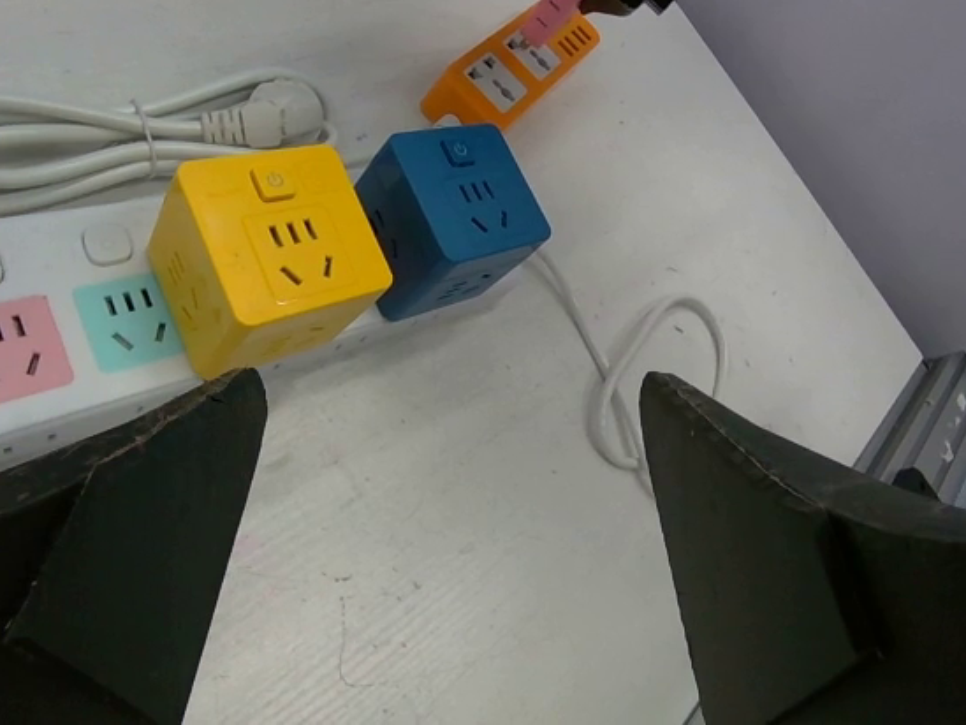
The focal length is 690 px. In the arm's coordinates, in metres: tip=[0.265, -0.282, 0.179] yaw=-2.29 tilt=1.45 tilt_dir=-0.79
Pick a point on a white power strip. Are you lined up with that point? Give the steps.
White power strip: pixel (13, 342)
Spot straight below the gripper: (245, 536)
Error right in the image ≈ -0.093 m
Error up in the image ≈ 0.044 m
Image right, in the arm's axes = (cos(yaw), sin(yaw)) = (cos(-2.29), sin(-2.29)) = (-0.659, -0.752)
Image up, in the arm's axes = (-sin(yaw), cos(yaw)) = (0.752, -0.659)
Move = error right × image right + error up × image up = -0.093 × (-0.659, -0.752) + 0.044 × (0.752, -0.659) = (0.094, 0.041) m
Target = tip + move = (0.265, -0.282) + (0.094, 0.041) = (0.359, -0.241) m
Distance to move = √(0.094² + 0.041²) = 0.103 m
Lined up (within 0.02 m)? 0.103 ≥ 0.02, so no
